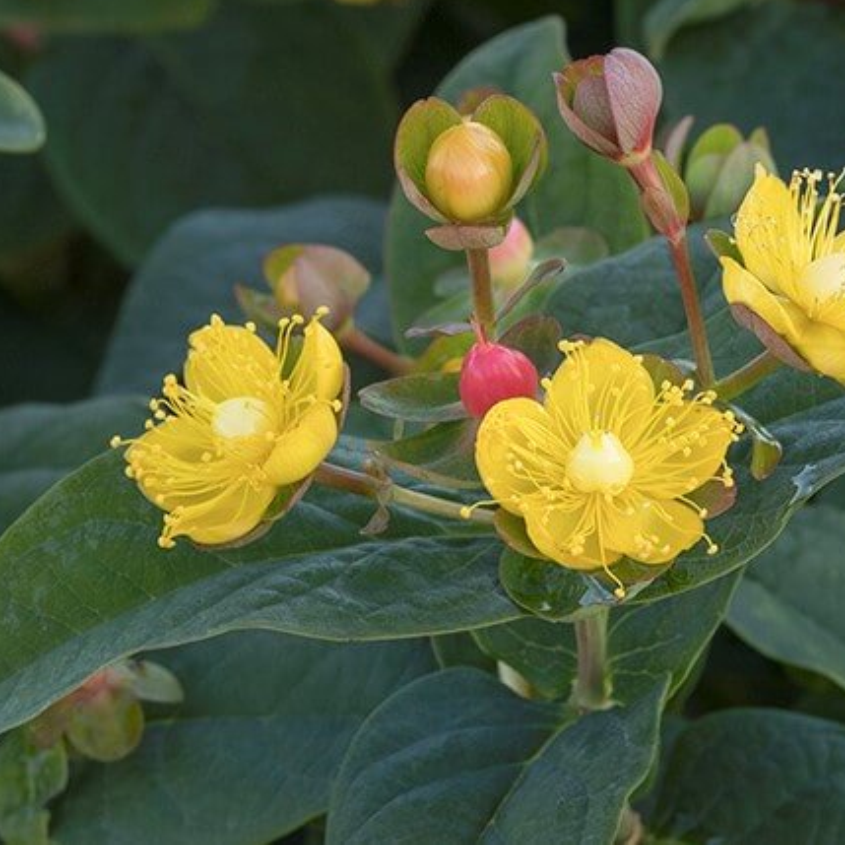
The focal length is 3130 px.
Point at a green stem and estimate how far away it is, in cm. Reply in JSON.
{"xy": [692, 310], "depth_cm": 31.0}
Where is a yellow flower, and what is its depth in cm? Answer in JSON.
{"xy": [605, 461], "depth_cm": 30.8}
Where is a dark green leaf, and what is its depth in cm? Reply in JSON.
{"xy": [489, 767], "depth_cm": 33.6}
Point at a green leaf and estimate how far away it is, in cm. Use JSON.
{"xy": [174, 595], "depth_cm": 31.8}
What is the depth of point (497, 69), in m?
0.393
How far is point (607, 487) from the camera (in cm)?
30.8
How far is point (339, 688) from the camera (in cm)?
35.9
